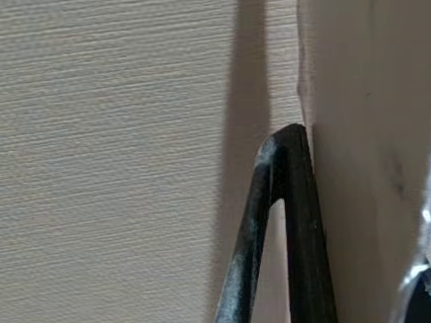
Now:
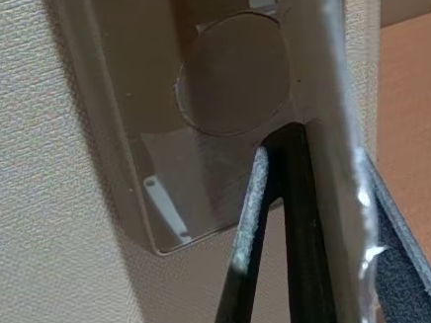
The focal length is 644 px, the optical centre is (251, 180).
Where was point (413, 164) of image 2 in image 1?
out of view
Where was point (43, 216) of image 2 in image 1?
out of view
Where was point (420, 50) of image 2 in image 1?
out of view
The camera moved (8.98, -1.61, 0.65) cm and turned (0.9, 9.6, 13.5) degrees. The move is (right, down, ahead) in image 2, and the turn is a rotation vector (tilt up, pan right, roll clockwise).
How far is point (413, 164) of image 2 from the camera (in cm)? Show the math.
Match in image 1: out of view, so can't triangulate
Depth: about 73.9 cm
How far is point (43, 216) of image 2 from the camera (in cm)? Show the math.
Match in image 1: out of view, so can't triangulate
Depth: about 19.4 cm
